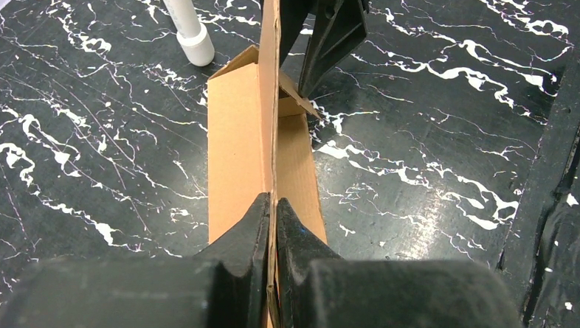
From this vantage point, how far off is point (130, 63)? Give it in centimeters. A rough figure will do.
About 39 centimeters
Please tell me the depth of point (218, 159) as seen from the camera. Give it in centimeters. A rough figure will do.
About 24 centimeters
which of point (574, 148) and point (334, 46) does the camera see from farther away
Point (574, 148)
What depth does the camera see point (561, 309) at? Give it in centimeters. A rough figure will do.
About 28 centimeters
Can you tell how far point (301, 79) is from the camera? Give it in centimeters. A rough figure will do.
About 28 centimeters
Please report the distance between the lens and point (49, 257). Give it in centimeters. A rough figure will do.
About 31 centimeters
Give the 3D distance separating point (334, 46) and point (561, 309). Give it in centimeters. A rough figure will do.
About 30 centimeters
